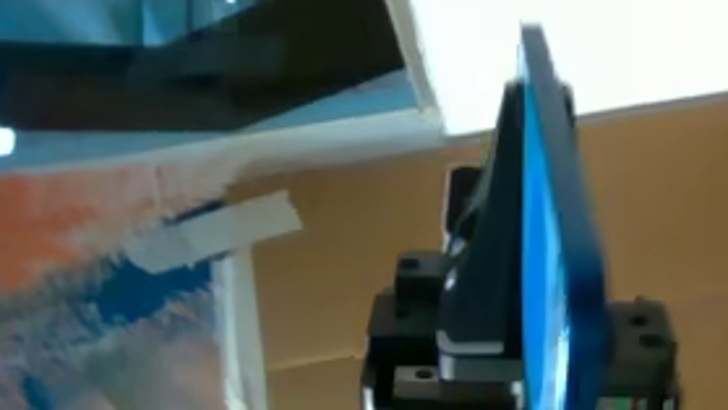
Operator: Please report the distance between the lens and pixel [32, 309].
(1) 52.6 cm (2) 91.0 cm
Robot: 2
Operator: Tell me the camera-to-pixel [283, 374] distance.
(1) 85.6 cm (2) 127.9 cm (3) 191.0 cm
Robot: 1
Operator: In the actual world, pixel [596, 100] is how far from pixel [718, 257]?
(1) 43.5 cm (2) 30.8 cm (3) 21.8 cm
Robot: 3
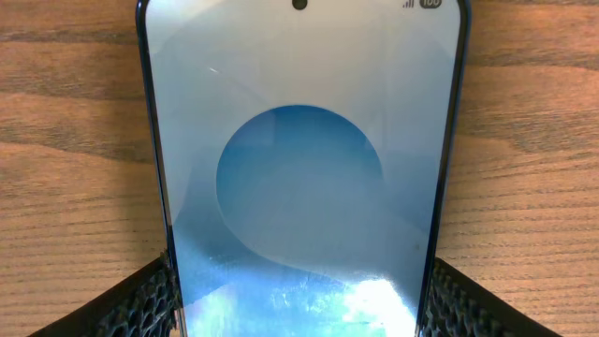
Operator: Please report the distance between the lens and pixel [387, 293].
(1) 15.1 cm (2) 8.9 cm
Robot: 2
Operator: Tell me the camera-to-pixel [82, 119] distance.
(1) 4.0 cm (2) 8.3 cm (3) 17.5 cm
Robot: 2
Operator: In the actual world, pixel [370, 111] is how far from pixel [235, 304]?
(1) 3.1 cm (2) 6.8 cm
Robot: 2
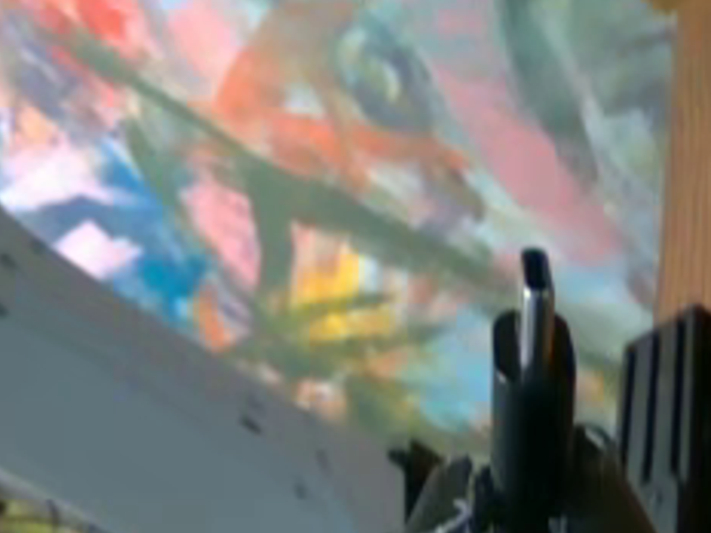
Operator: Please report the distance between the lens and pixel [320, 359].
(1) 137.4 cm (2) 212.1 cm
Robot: 1
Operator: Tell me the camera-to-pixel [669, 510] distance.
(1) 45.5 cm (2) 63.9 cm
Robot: 1
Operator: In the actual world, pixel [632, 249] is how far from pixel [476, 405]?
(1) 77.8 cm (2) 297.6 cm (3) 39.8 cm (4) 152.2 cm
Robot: 3
